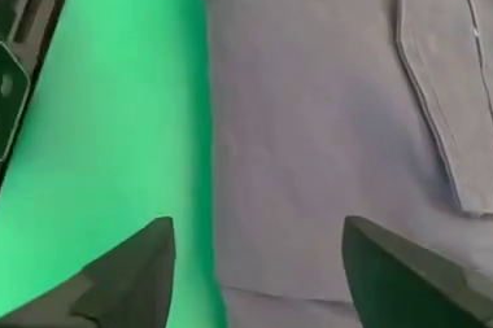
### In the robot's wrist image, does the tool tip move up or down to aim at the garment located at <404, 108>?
up

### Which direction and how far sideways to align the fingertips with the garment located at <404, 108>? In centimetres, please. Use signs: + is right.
7.1

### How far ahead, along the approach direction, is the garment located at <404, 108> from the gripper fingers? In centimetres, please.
8.6

